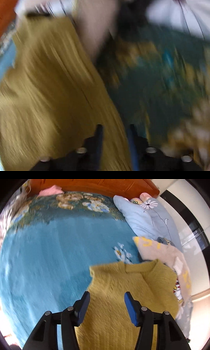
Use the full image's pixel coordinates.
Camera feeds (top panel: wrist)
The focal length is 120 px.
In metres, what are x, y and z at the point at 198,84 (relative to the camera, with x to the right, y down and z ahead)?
(0.159, -0.006, 0.159)

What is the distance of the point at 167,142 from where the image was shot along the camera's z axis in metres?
0.149

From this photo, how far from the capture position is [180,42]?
0.595ft

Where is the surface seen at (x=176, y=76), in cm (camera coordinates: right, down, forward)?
(12.2, -1.8, 17.9)

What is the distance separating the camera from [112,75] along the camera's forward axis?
22.0cm

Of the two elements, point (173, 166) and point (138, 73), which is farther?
point (138, 73)

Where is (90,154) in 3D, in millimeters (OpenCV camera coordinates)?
(-11, 48, 74)

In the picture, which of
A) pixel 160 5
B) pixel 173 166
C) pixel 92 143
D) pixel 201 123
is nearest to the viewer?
pixel 173 166

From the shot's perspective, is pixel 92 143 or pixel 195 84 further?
pixel 195 84

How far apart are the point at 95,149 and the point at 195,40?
0.768 ft

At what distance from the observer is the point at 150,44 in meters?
0.213

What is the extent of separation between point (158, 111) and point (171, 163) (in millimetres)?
123

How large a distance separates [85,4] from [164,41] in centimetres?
15.6

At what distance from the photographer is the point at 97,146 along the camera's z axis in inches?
3.25

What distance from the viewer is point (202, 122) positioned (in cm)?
13.7

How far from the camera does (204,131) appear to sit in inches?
5.14

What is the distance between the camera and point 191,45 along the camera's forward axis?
169 mm

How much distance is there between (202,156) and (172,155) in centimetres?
5.8

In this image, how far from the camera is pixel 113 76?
217 millimetres

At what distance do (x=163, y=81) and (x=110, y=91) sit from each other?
0.095 m

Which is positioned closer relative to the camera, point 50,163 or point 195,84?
point 50,163

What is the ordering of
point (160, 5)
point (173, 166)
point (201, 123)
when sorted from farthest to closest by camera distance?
point (160, 5)
point (201, 123)
point (173, 166)

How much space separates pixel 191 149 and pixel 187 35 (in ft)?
0.659
